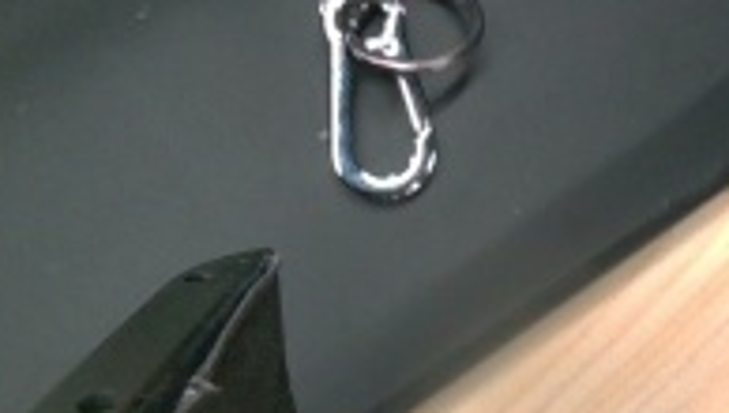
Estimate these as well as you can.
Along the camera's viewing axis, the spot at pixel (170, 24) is 194 mm out.
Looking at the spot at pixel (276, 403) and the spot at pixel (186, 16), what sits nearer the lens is the spot at pixel (276, 403).
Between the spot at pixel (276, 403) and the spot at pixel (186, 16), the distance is 119 mm.
